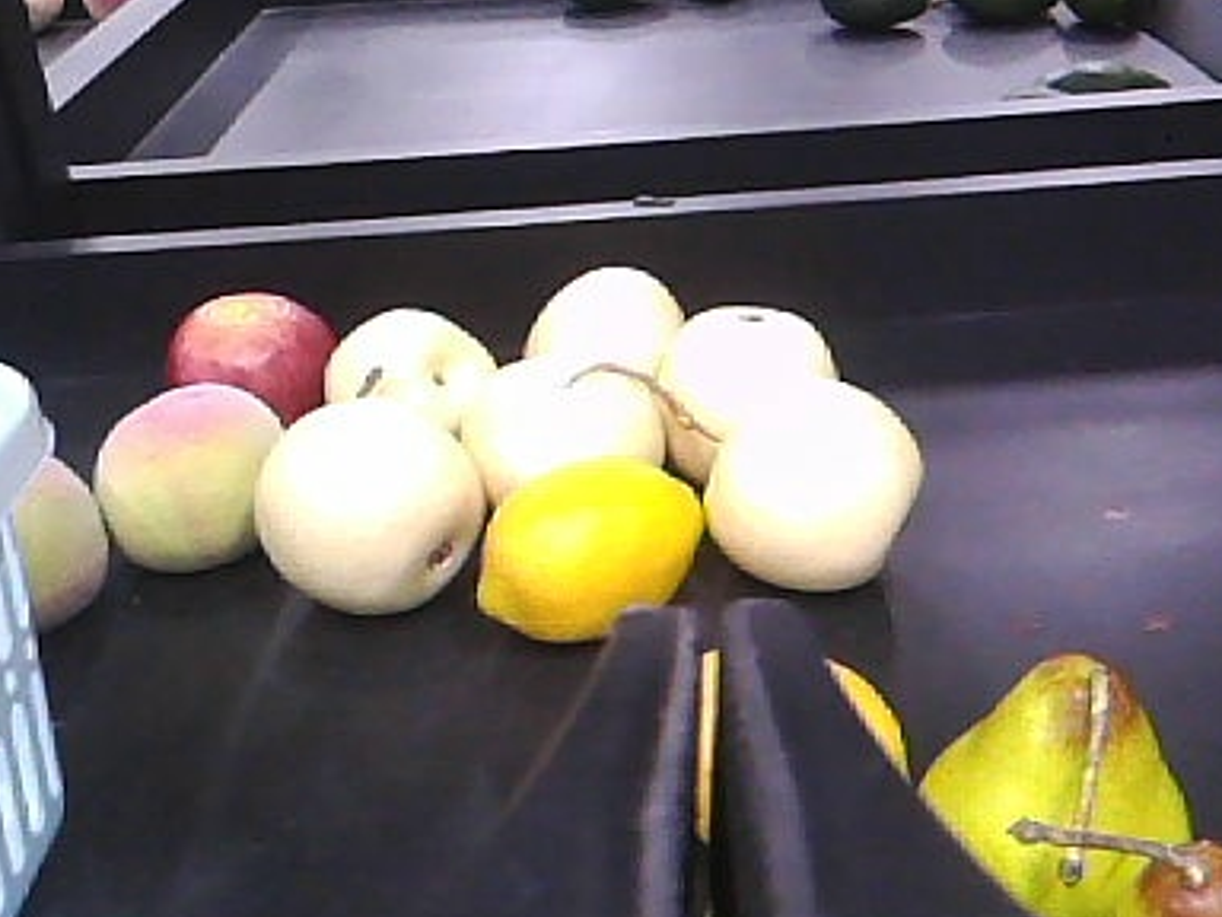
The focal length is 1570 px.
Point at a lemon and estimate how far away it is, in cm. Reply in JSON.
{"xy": [593, 539], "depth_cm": 57.5}
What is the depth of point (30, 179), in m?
0.873
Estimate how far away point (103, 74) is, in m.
1.140
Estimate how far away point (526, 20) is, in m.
1.497
